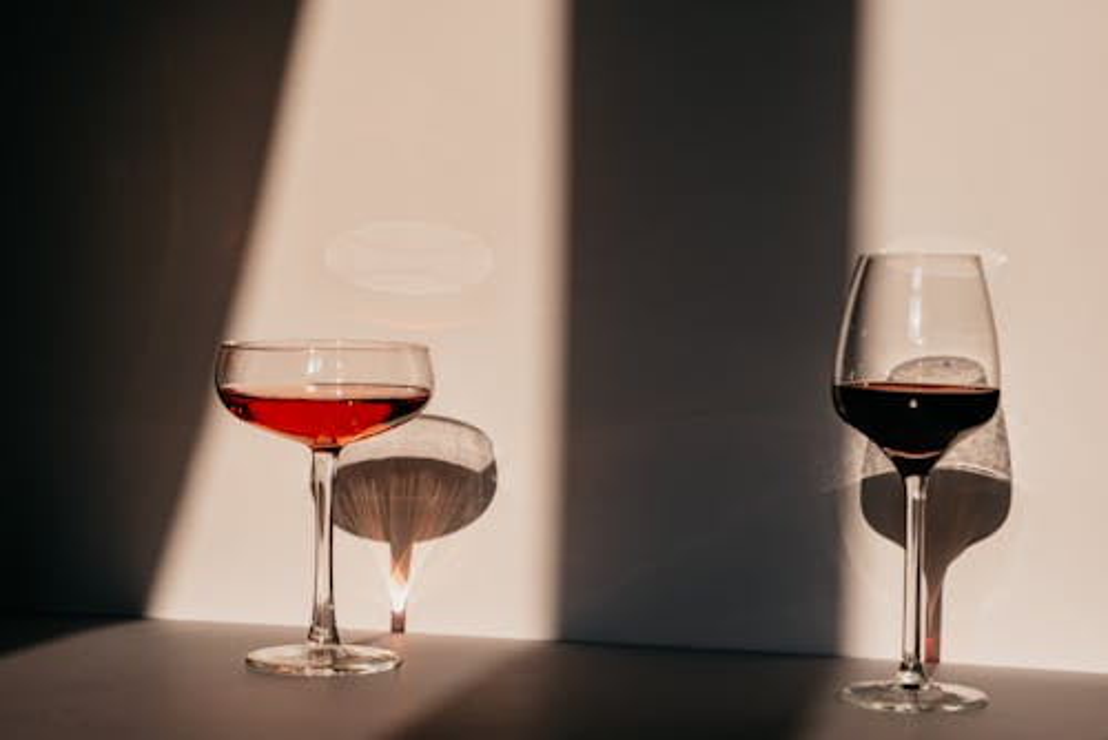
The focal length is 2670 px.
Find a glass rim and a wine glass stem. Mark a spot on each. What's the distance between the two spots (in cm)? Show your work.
Glass rim: at (320, 344), depth ≈ 132.9 cm
Wine glass stem: at (914, 583), depth ≈ 116.5 cm
Gap across the image ≈ 29.4 cm
Depth gap = 132.9 − 116.5 = 16.4 cm
Total distance = √(gap across the image² + depth gap²) = √(29.4² + 16.4²) = 33.7 cm
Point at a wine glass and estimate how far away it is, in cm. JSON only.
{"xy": [914, 417], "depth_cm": 114.4}
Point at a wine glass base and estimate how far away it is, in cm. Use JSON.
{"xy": [322, 659], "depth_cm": 122.0}
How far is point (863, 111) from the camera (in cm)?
126.6
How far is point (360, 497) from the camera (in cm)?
134.0
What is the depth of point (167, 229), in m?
1.367
